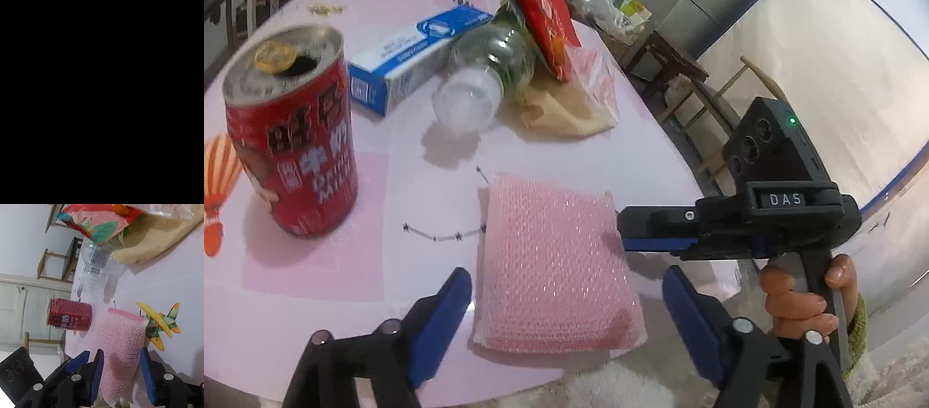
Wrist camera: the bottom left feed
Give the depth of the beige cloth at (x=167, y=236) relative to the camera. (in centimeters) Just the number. 12
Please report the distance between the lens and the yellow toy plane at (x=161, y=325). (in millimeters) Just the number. 121
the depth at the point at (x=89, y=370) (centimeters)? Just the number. 9
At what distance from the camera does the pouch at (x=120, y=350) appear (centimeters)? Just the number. 14
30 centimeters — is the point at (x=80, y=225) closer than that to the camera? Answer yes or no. Yes
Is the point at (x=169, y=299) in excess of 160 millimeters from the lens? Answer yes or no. No
